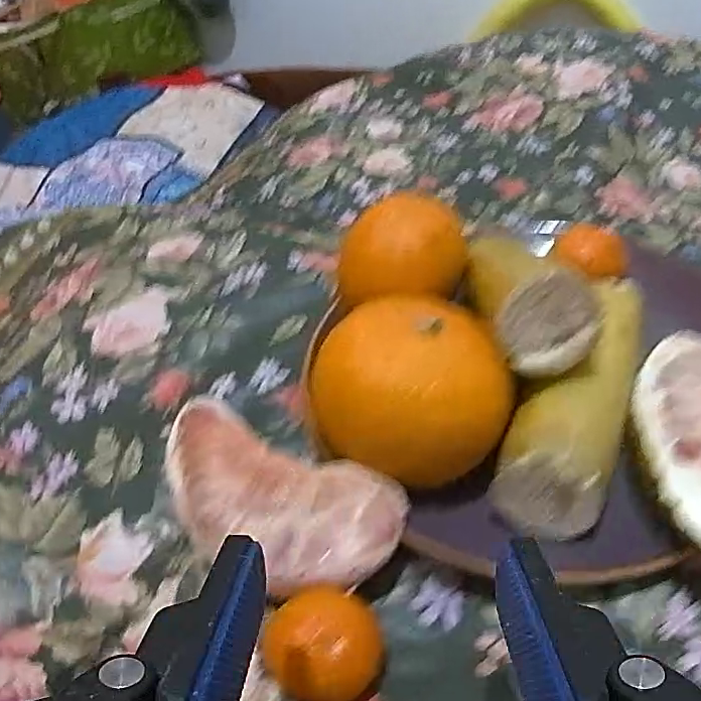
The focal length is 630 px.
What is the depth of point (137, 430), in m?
0.243
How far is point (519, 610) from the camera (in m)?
0.098
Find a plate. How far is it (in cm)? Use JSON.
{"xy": [457, 529], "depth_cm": 19.7}
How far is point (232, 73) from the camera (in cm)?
93.1
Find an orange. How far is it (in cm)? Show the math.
Pixel: (413, 393)
Endpoints: (320, 346), (505, 428)
Span in the image = √((505 - 320)² + (428 - 346)²) = 202 px
Physical span ≈ 6.4 cm
Distance from the camera = focal length × physical span / span in the image = 630 × 6.4 / 202 = 20.0 cm
